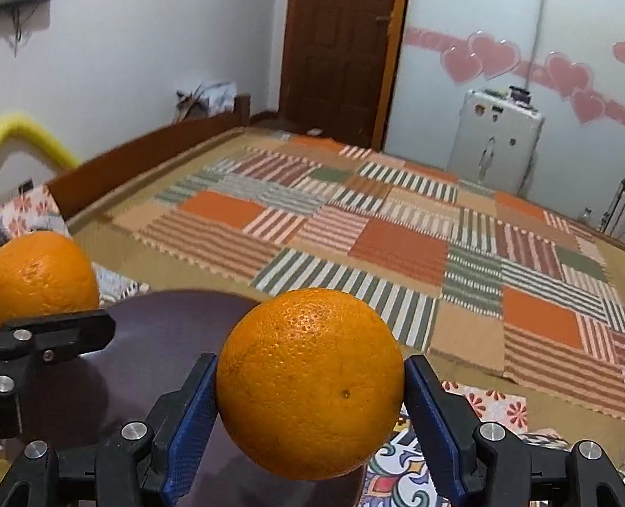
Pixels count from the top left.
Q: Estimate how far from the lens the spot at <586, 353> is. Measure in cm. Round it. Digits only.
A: 49
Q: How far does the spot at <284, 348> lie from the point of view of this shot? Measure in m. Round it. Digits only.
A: 0.09
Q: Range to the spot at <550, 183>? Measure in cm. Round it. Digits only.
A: 162
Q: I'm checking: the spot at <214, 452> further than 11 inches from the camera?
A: No.
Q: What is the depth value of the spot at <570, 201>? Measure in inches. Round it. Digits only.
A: 63
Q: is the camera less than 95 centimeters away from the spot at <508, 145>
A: No.
